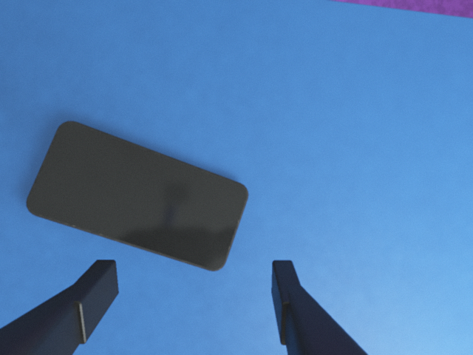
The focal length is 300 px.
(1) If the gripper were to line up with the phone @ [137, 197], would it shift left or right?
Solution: Left, judging by the image.
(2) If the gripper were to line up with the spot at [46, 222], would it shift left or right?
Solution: Left, judging by the image.
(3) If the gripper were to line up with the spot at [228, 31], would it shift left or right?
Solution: Right, judging by the image.
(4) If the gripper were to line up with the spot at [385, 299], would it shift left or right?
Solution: Right, judging by the image.
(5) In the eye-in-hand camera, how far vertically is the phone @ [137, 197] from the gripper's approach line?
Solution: The phone @ [137, 197] is 2.4 cm up.
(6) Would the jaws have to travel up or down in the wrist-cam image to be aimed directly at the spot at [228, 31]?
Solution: Up.
